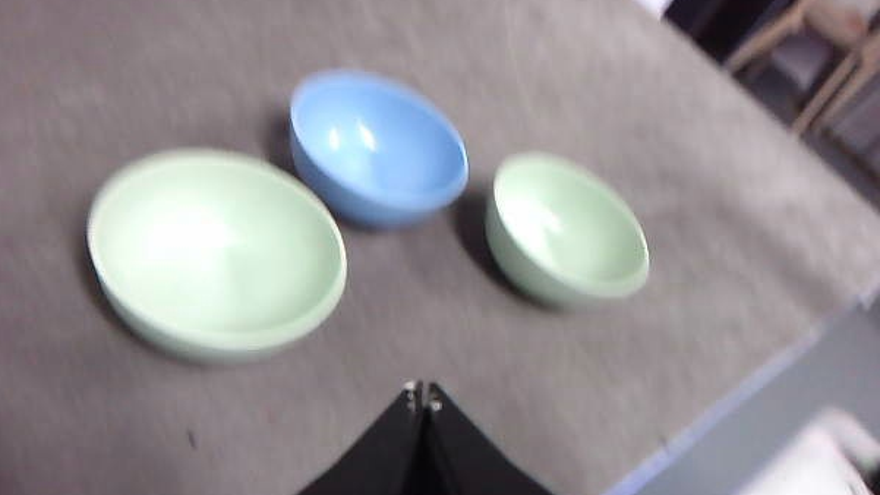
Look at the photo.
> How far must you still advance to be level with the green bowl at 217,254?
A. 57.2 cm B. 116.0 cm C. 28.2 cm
C.
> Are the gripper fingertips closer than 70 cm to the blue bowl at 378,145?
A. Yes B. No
A.
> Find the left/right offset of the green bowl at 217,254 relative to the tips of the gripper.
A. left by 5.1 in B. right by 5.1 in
A.
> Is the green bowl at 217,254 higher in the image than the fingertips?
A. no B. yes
B.
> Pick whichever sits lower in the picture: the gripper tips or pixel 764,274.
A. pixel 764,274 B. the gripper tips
B.
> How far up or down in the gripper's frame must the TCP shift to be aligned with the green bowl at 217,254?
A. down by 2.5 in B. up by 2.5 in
A.
